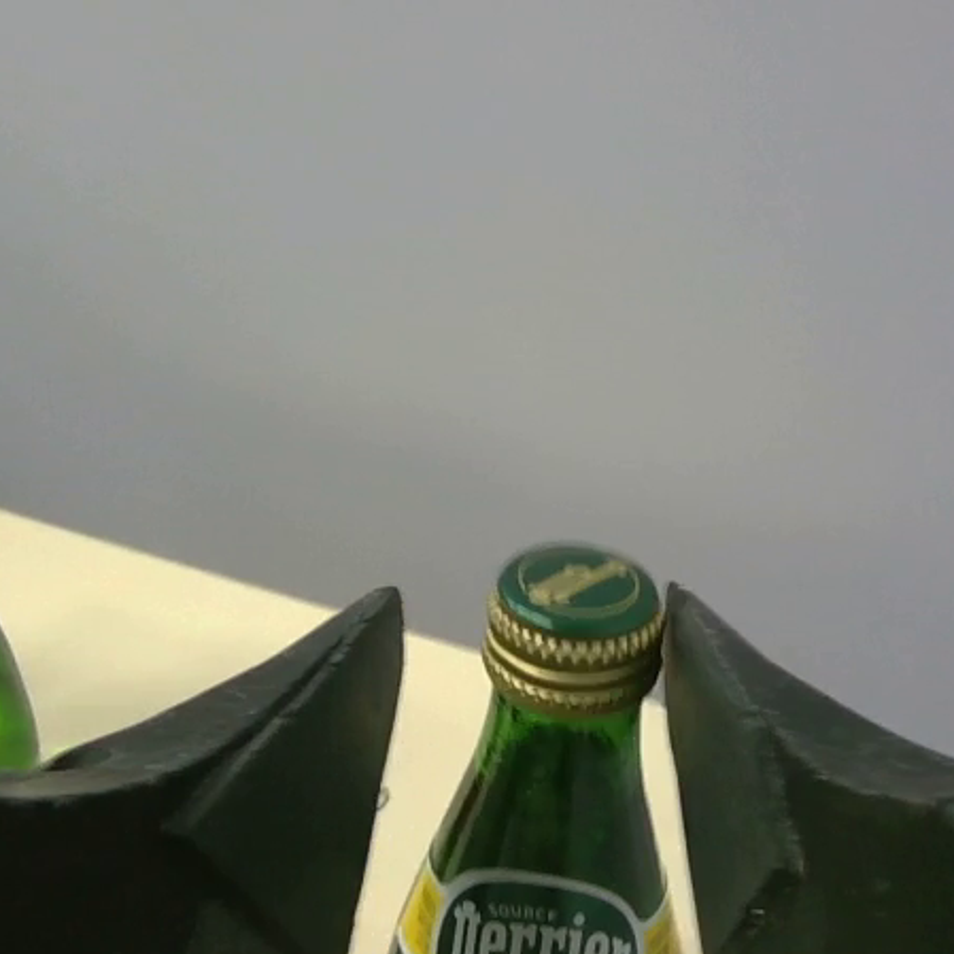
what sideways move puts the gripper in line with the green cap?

I'd say 0.3 inches to the right.

